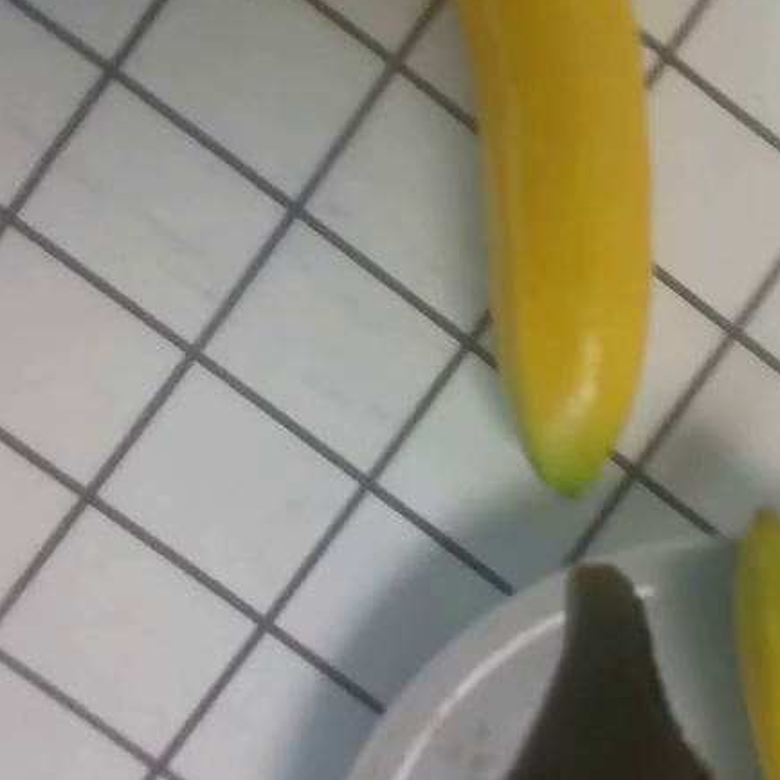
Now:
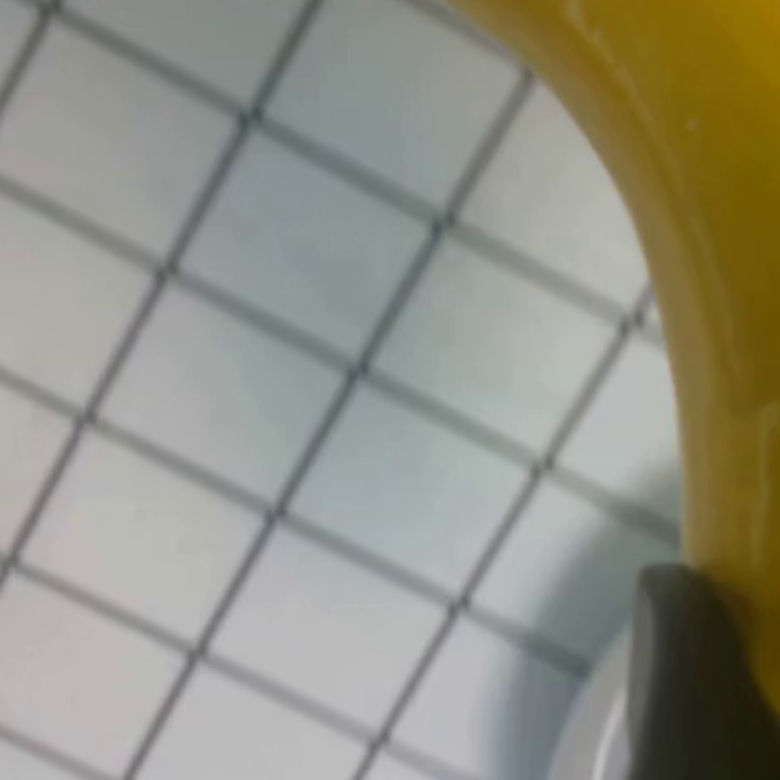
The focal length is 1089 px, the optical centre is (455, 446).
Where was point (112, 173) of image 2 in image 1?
out of view
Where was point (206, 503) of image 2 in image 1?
[20, 465]
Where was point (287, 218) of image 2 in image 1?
[155, 190]
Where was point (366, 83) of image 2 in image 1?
[256, 73]
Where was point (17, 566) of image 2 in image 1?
out of view
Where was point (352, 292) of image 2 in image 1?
[210, 275]
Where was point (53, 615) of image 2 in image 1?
out of view
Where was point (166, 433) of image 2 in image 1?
out of view
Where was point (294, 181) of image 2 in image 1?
[168, 154]
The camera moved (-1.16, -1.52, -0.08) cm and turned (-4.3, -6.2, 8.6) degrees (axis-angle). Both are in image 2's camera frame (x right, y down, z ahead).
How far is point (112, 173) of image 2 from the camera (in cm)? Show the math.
Match in image 1: out of view, so can't triangulate
Estimated depth ≈ 24.6 cm
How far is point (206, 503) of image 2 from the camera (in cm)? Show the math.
Match in image 1: (20, 465)
Lens distortion: small
Without the rotation = (20, 465) rotated by (4.3, 6.2, -8.6) degrees = (153, 438)
Parallax in y = 438 - 503 = -65 px
Pixels from centre = 438 - 446 = -8 px
Depth = (focal length * move down - pixels from centre * move ahead) / parallax = (1089 * (-1.52) - (-8) * (-0.08)) / (-65) = (-1655.28 - 0.64) / (-65) = -1655.92 / (-65) = 25.5 cm
